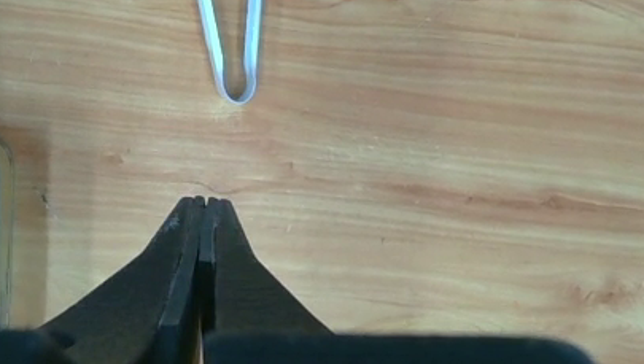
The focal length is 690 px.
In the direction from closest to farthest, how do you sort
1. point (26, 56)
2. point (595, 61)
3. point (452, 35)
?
point (26, 56), point (452, 35), point (595, 61)

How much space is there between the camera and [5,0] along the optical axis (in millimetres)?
329

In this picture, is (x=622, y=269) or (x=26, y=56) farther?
(x=622, y=269)

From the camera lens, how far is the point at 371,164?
39.9 cm

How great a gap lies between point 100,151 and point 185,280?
0.907 feet

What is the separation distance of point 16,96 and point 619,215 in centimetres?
36.3

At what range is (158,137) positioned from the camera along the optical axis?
0.361 meters

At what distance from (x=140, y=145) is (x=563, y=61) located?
257mm

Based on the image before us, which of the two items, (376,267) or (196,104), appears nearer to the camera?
(196,104)

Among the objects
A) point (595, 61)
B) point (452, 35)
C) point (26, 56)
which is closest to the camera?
point (26, 56)

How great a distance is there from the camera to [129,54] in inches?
13.83

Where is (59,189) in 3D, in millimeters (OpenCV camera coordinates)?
(-139, 4, 348)

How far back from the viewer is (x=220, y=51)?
1.142 ft

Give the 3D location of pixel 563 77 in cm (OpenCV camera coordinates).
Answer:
(14.4, -6.4, 42.9)

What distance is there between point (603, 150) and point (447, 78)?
112mm

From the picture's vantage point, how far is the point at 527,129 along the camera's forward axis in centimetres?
42.5

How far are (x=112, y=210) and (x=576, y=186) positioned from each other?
277mm

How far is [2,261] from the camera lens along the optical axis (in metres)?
0.303

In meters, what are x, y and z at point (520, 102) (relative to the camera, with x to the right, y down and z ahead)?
(0.116, -0.048, 0.422)

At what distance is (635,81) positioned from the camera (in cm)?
44.4

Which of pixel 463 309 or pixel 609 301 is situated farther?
pixel 609 301

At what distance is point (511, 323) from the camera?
0.436m

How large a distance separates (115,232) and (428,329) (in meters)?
0.191
